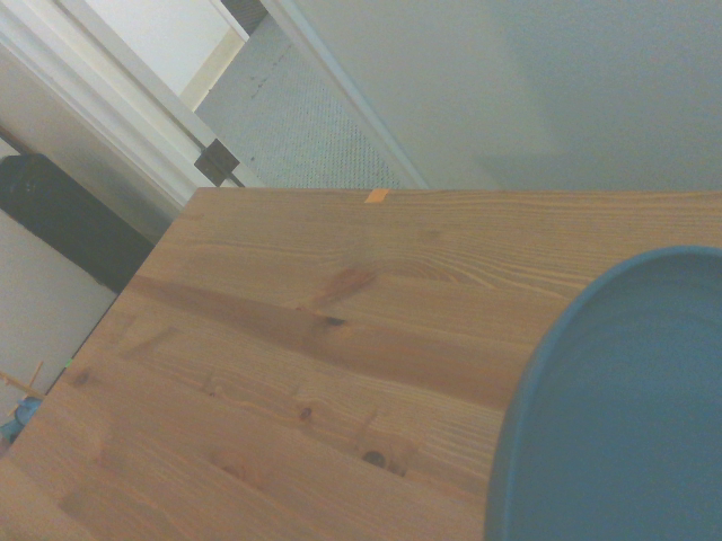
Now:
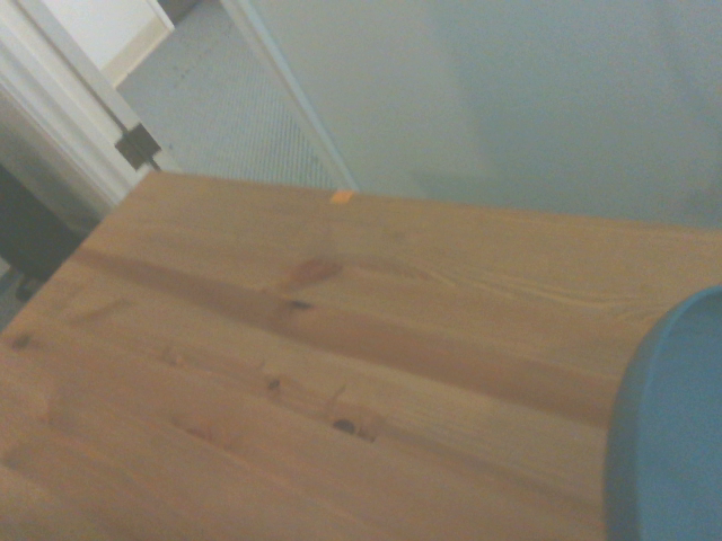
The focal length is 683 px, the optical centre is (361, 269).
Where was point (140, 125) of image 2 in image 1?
[217, 141]
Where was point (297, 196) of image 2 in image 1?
[331, 202]
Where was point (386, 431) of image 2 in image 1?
[421, 463]
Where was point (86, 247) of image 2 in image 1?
[140, 275]
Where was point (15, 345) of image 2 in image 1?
[75, 382]
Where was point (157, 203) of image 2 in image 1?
[201, 224]
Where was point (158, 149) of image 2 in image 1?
[237, 163]
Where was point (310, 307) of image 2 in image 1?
[343, 323]
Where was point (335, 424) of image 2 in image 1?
[365, 456]
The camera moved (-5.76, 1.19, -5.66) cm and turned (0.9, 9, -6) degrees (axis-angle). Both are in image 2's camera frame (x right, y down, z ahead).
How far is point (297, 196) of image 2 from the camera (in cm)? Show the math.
Same point in image 1: (331, 202)
Lens distortion: small
Without the rotation = (331, 202) rotated by (-0.9, -9, 6) degrees = (229, 203)
Shift in x = 229 - 297 = -68 px
Pixels from centre = 229 - 361 = -132 px
Depth = (focal length * move right - pixels from centre * move ahead) / shift = (683 * (-5.76) - (-132) * (-5.66)) / (-68) = (-3934.08 - 747.12) / (-68) = -4681.2 / (-68) = 68.8 cm
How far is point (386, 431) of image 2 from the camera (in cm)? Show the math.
Same point in image 1: (421, 463)
Lens distortion: small
Without the rotation = (421, 463) rotated by (-0.9, -9, 6) degrees = (292, 474)
Shift in x = 292 - 386 = -94 px
Pixels from centre = 292 - 361 = -69 px
Depth = (focal length * move right - pixels from centre * move ahead) / shift = (683 * (-5.76) - (-69) * (-5.66)) / (-94) = (-3934.08 - 390.54) / (-94) = -4324.62 / (-94) = 46.0 cm
